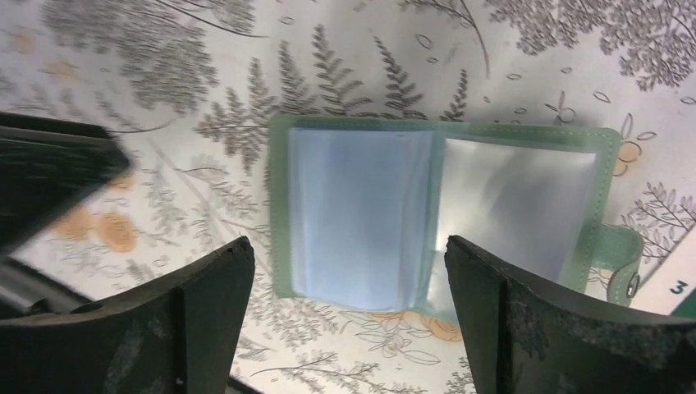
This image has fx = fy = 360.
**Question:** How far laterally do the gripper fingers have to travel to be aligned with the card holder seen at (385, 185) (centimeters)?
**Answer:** right 1.7 centimeters

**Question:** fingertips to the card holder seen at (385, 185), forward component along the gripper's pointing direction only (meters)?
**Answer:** 0.034 meters

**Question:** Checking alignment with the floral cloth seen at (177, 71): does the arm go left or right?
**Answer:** left

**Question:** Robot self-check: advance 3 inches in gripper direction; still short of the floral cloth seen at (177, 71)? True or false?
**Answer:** true

